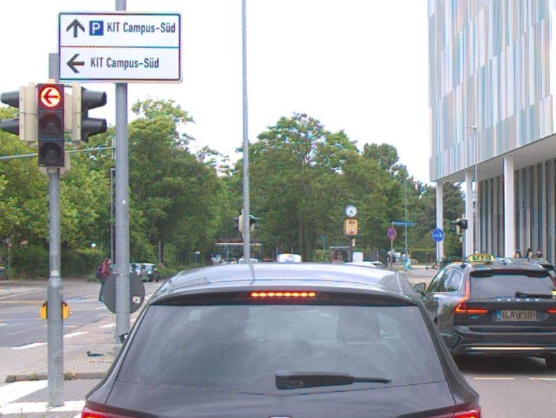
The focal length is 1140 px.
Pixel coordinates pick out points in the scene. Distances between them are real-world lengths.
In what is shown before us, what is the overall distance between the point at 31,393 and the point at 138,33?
5361 millimetres

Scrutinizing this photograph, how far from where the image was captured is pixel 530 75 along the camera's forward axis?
7104cm

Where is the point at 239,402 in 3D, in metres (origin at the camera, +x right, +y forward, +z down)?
(-0.14, 4.13, 0.67)

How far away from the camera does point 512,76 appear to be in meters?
75.6

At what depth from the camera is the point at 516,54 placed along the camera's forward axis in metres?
74.8

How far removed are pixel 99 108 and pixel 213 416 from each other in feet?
26.9

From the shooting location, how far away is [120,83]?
16189mm

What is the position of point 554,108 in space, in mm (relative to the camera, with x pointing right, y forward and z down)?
(16102, 65679, -5585)

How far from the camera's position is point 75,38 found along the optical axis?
1624 cm

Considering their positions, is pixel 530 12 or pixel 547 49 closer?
pixel 547 49

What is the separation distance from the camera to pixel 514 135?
75.2 metres

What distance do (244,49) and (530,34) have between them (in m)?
33.2

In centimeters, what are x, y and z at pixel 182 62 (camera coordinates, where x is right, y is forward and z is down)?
(-133, 1621, -196)

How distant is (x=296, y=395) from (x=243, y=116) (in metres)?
38.8

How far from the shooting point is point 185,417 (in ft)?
13.1

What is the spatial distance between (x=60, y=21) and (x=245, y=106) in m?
26.6

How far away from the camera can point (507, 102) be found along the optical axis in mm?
77153

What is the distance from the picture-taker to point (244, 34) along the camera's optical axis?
42.7 m

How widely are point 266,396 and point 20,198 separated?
70.1m
